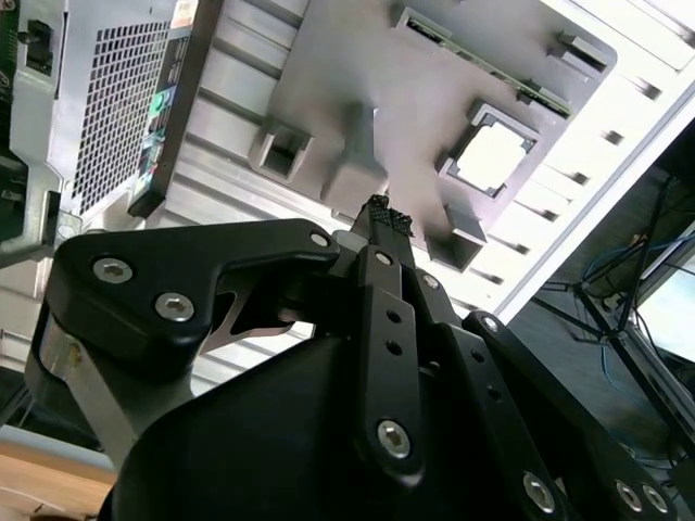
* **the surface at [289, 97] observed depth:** 33.6 centimetres
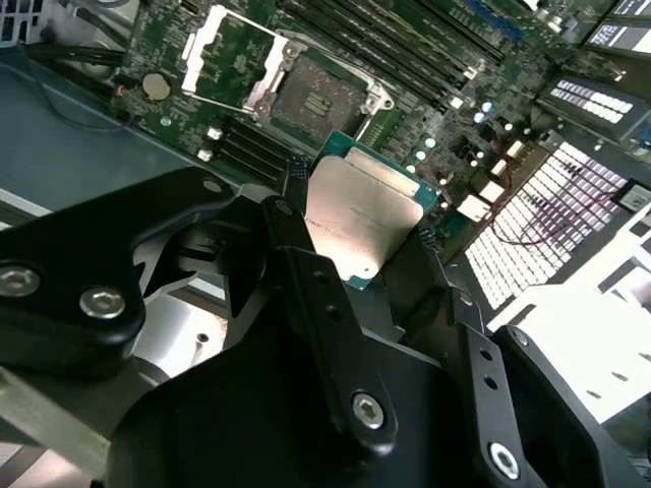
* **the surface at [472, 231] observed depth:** 34.1 centimetres
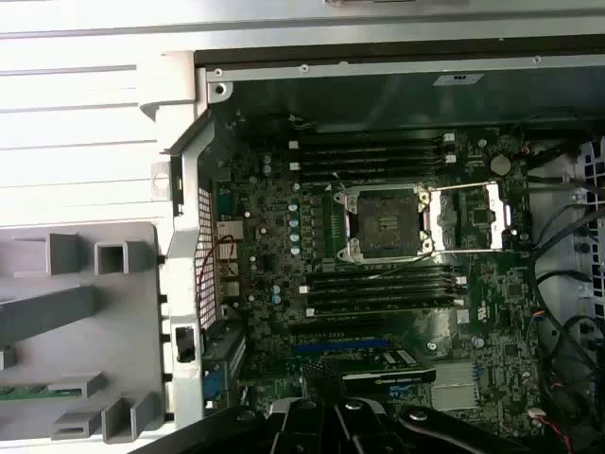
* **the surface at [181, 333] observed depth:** 21.0 centimetres
